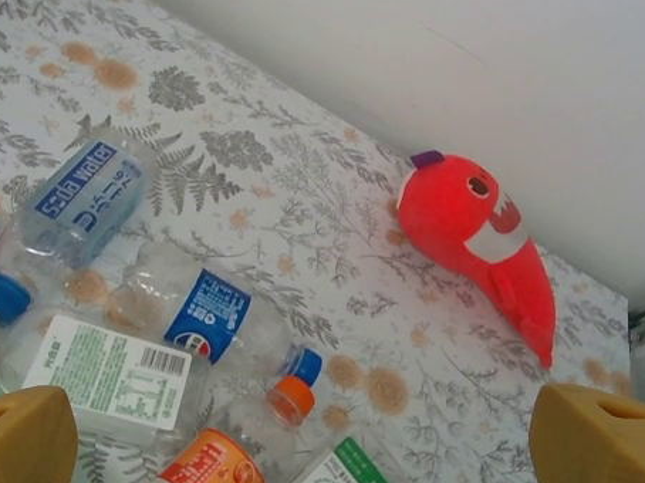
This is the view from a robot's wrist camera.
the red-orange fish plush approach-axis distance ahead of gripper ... 14.6 inches
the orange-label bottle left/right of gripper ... Left
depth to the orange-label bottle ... 12.6 inches
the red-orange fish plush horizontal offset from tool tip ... Right: 6.1 inches
